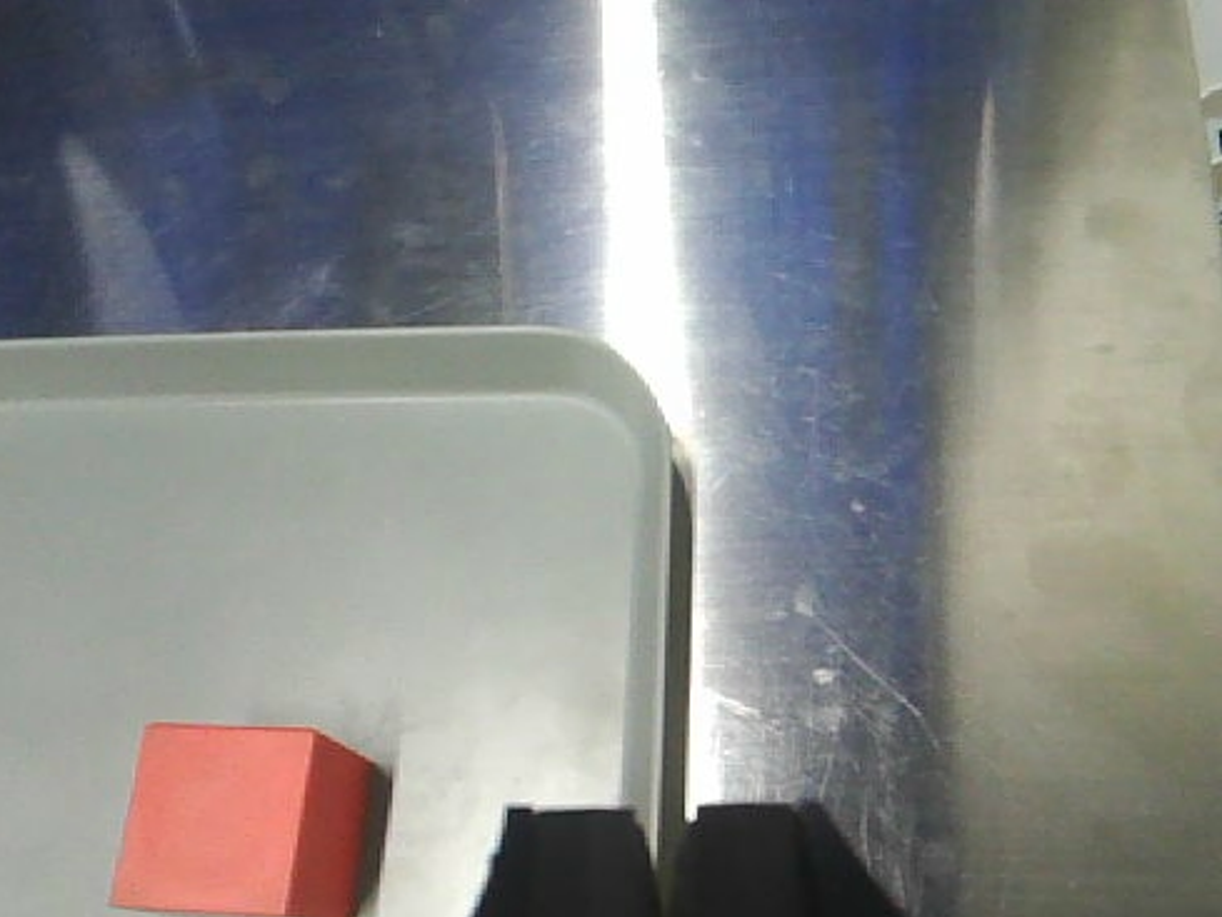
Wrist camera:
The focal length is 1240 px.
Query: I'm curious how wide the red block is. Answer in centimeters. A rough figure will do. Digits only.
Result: 5
